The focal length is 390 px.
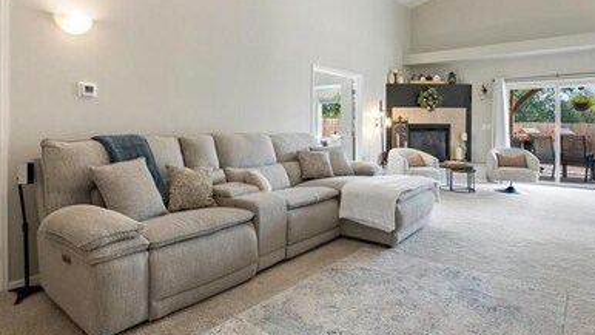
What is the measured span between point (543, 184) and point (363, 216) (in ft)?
18.0

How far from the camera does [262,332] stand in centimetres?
231

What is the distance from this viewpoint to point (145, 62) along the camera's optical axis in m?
3.51

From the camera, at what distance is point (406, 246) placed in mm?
3874

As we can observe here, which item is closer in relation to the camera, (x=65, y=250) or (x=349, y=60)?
(x=65, y=250)

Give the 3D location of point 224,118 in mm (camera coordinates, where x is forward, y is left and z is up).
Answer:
(4387, 848, 582)

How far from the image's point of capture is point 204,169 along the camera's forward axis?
3.35m

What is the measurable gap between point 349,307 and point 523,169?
212 inches

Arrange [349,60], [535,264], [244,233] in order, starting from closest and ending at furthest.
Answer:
[244,233]
[535,264]
[349,60]

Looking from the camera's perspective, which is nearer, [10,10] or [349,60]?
[10,10]

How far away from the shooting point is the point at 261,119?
4922mm

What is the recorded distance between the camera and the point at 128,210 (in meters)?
2.65

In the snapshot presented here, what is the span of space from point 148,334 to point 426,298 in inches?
70.2

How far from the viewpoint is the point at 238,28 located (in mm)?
4418

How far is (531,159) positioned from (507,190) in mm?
640

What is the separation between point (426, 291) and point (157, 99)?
2.83m

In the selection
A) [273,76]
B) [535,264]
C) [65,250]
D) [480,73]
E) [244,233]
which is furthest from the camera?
[480,73]

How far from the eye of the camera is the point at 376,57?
7.39m

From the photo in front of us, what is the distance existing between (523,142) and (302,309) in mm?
7058

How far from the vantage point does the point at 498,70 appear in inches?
309

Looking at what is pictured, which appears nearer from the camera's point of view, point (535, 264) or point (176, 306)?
point (176, 306)

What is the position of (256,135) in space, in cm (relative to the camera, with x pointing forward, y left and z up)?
(441, 47, 39)

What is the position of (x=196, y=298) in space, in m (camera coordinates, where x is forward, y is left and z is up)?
(2.62, 0.66, -0.84)
